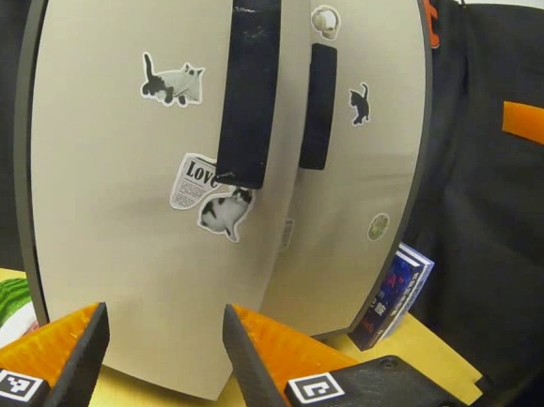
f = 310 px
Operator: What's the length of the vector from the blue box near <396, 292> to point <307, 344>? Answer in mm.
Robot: 457 mm
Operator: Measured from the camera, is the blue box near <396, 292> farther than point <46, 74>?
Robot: Yep
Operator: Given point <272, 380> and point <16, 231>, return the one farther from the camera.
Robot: Point <16, 231>
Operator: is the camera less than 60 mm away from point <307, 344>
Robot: Nope
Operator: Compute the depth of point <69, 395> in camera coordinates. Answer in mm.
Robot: 59 mm
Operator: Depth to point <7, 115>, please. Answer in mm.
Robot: 428 mm
